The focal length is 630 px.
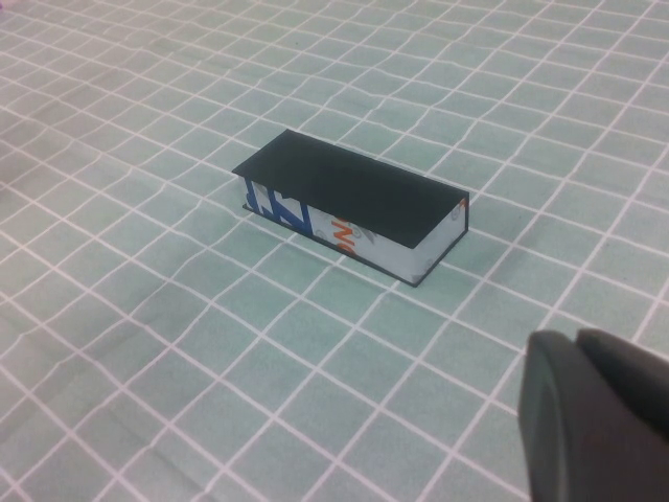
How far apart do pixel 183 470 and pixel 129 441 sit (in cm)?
4.1

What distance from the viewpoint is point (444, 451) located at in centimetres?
33.6

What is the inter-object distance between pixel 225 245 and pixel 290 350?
119mm

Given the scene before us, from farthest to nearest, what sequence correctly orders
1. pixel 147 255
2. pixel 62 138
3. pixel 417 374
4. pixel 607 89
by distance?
pixel 62 138
pixel 607 89
pixel 147 255
pixel 417 374

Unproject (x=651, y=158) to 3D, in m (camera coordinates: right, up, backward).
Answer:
(0.245, 0.075, -0.478)

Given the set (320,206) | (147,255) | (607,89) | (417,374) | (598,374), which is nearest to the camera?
(598,374)

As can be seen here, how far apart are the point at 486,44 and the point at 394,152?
19.4cm

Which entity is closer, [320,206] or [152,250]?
[320,206]

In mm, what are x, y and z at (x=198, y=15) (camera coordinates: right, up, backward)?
(-161, 307, -801)

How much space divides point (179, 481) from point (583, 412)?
12.44 inches

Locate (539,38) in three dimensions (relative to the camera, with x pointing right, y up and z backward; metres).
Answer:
(0.213, 0.219, -0.631)

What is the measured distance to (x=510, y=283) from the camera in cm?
41.1

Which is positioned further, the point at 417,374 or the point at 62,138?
the point at 62,138

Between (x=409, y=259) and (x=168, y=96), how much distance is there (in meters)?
0.377

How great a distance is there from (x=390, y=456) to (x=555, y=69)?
41.4 centimetres

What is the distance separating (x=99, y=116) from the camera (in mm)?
653

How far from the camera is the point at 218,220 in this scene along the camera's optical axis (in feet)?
1.649

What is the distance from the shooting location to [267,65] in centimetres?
67.9

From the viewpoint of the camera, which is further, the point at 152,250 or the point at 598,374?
the point at 152,250

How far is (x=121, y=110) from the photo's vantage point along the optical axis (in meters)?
0.657

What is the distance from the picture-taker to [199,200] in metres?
0.525

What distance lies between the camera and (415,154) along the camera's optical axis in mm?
526

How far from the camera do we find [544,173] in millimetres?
484
